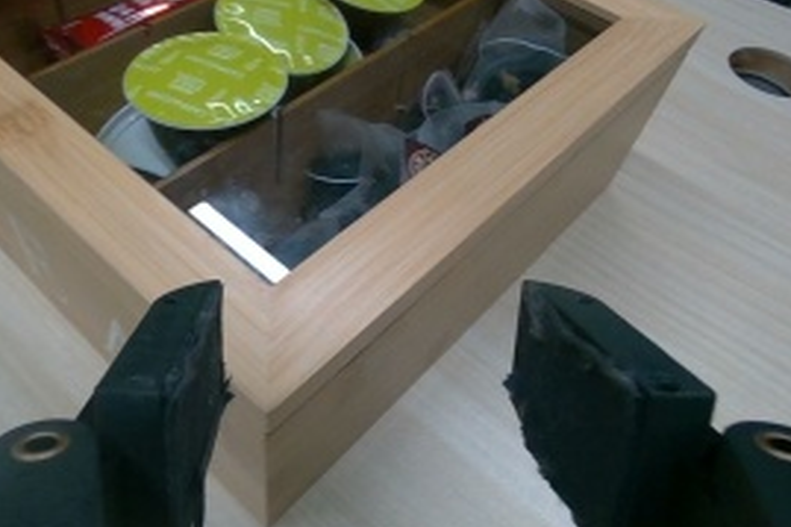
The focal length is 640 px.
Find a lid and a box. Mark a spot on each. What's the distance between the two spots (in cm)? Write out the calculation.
Lid: at (204, 80), depth ~ 20.9 cm
Box: at (339, 334), depth ~ 14.8 cm
Difference across the image ~ 8.8 cm
Depth difference = 20.9 - 14.8 = 6.1 cm
Distance = sqrt(difference across the image**2 + depth difference**2) = sqrt(8.8**2 + 6.1**2) = 10.7 cm
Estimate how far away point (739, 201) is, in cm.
30.9
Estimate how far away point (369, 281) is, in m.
0.157
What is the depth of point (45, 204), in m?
0.170
